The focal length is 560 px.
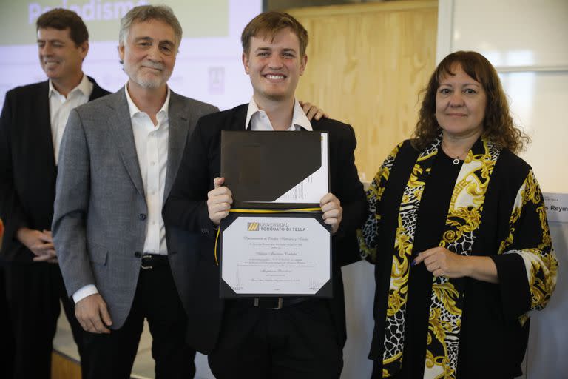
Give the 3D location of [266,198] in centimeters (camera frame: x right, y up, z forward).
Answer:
(-5, -2, 152)

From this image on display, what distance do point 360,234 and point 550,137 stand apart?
7.88 feet

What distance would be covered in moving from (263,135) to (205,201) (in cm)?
27

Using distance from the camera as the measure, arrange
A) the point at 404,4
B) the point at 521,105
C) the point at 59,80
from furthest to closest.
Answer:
the point at 404,4
the point at 521,105
the point at 59,80

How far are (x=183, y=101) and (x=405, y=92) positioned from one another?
283 cm

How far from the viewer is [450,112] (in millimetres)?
1716

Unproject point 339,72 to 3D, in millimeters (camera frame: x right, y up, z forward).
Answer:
(457, 965, 4656)

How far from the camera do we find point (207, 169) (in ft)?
5.54

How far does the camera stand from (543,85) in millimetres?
3662

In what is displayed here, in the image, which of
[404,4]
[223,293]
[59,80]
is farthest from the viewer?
[404,4]

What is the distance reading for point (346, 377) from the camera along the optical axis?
7.42ft

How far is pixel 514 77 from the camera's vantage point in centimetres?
368

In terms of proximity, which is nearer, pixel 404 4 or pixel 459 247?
pixel 459 247

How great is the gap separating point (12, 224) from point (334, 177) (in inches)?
54.1

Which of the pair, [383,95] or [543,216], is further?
[383,95]

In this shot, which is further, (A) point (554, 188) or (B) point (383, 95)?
(B) point (383, 95)

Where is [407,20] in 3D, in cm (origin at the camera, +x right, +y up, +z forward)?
(97, 132, 439)

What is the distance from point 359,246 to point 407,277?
0.72 ft

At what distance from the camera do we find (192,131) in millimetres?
1939

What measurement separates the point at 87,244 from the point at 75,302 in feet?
0.62

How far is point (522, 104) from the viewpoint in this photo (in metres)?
3.71

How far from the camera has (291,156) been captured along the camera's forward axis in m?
1.54

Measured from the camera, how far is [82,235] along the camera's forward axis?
1823 mm
